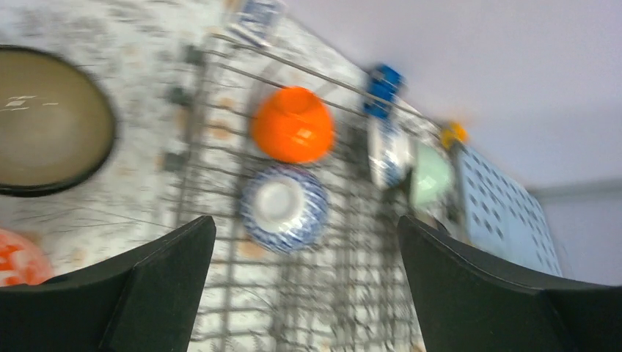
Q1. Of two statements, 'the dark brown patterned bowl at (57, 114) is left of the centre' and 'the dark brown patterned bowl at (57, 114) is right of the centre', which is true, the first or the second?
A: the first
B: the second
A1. A: the first

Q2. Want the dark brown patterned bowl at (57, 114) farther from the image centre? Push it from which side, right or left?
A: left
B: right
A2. B: right

